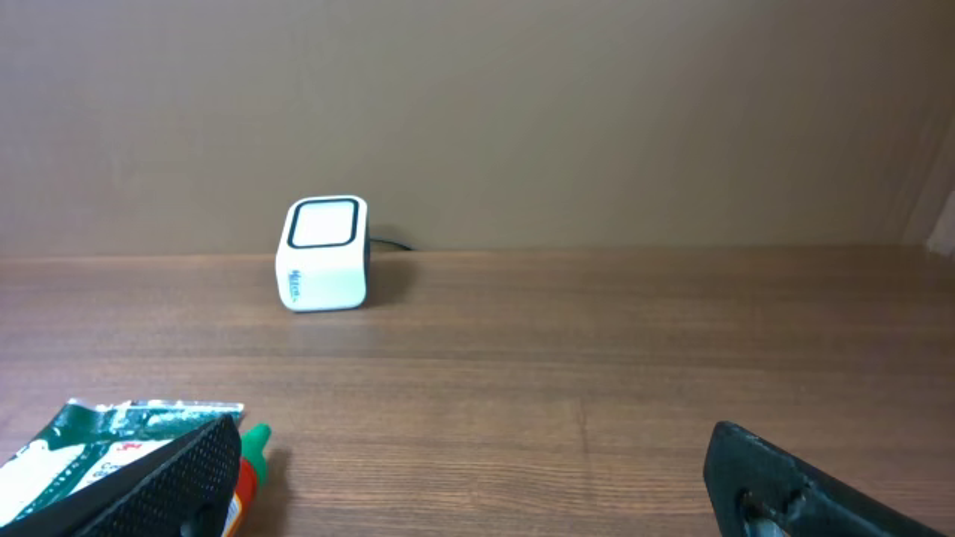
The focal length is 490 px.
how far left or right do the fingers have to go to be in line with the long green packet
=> 27.3 centimeters left, approximately.
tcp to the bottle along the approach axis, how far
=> 14.5 centimeters or so.
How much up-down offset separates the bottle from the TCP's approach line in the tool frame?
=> The bottle is 16.6 centimeters down.
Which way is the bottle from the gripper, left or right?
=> I'd say left.
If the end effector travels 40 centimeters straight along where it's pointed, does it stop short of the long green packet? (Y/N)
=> N
